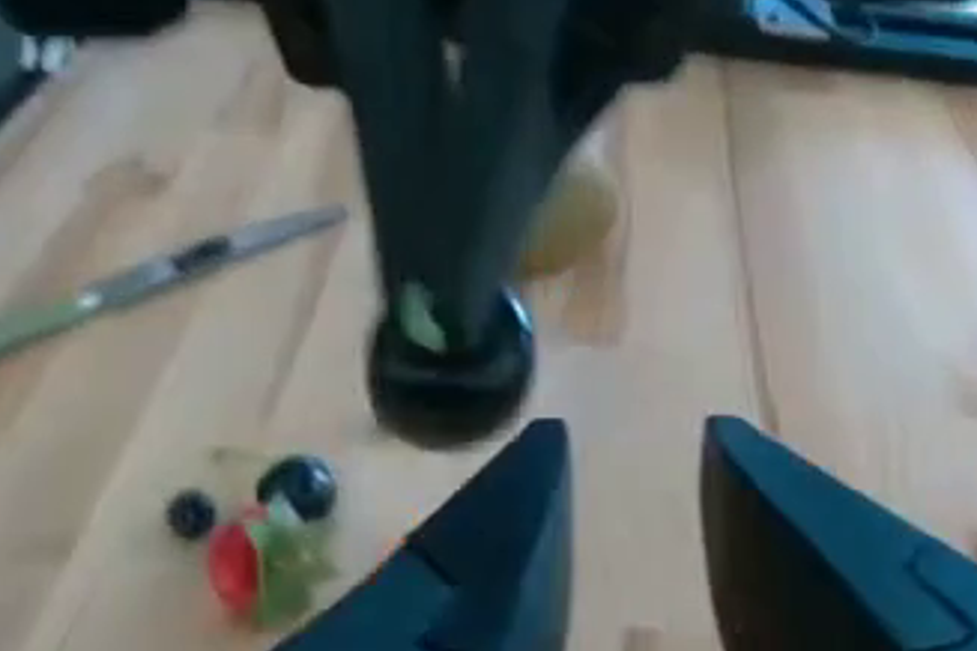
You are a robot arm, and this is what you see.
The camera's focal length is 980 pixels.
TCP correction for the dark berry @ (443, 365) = Left: 2.5cm / up: 0.6cm
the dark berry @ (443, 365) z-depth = 12.2cm
